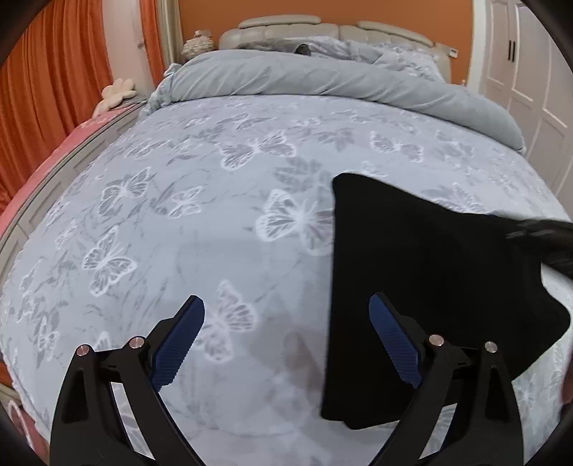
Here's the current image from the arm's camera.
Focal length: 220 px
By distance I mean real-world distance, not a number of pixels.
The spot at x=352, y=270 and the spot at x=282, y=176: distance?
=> 189 millimeters.
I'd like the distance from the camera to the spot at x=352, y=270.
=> 204 millimeters.
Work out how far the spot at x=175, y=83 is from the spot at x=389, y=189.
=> 988 millimeters.
